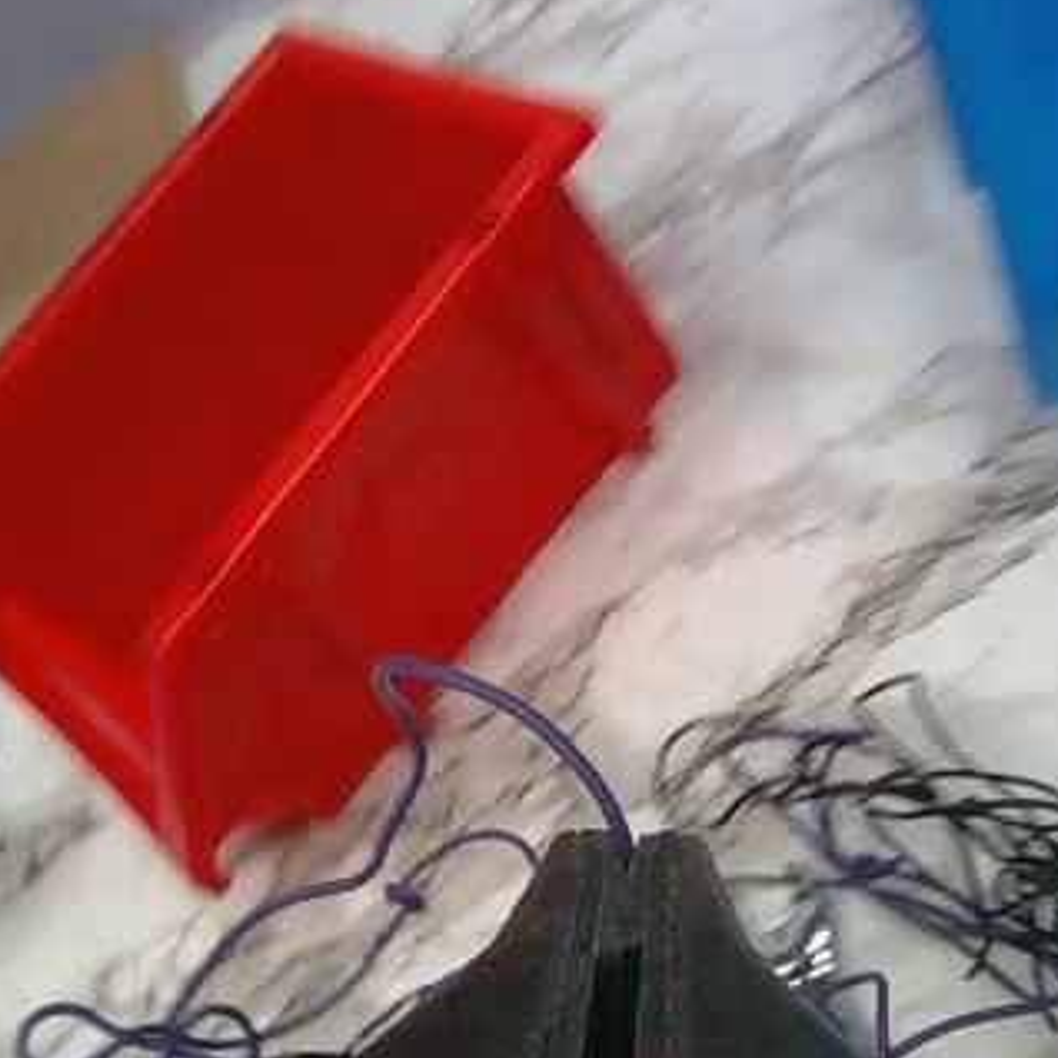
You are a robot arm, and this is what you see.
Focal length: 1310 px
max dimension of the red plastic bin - 19 centimetres
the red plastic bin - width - 13 centimetres
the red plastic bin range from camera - 37 centimetres
